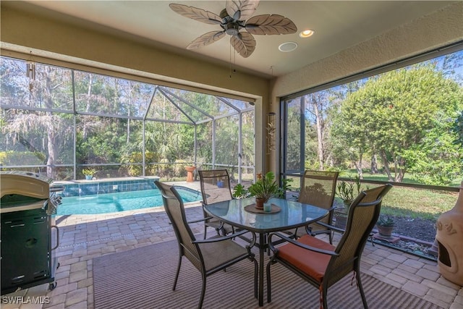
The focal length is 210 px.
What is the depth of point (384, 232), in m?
3.051
